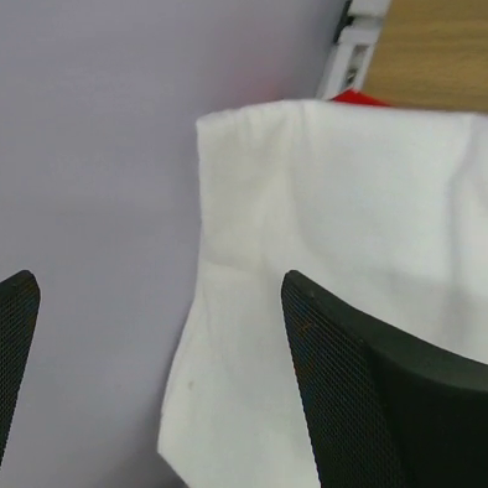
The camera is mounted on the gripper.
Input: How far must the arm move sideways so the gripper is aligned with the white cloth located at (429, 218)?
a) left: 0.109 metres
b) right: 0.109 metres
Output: b)
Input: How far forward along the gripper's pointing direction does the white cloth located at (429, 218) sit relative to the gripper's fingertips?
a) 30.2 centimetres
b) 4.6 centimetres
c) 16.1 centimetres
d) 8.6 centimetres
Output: b)
